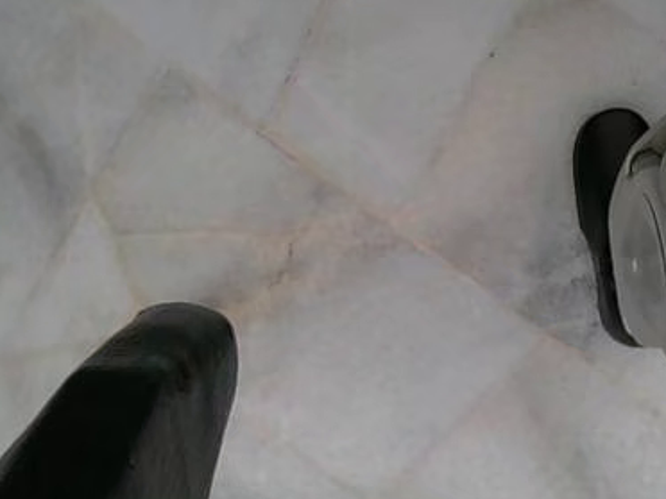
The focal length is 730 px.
1. How far does the point at (102, 192) lie from the point of view of this shot? Round it. Say it as you would aloud.
Sixty-eight centimetres
2. How far is the point at (251, 50) from me, looking through this camera? Round it. Say it as you would aloud.
Sixty-three centimetres
3. How far into the scene is the point at (222, 77), counting from the camera? Round it. Say it as you would aloud.
Sixty-four centimetres
4. What distance is the point at (169, 95) from the camera at? Round it. Say it as you would aloud.
Sixty-five centimetres
5. What's the distance to the point at (375, 351) from the camera position? Round it. Say it as you would aloud.
Sixty-four centimetres
6. Estimate how far from the lens the point at (224, 102) is. Round it. Say it as you would aloud.
Sixty-four centimetres
7. Along the viewing direction, how far away is the point at (525, 102)? Round it. Say it as you would aloud.
Fifty-eight centimetres
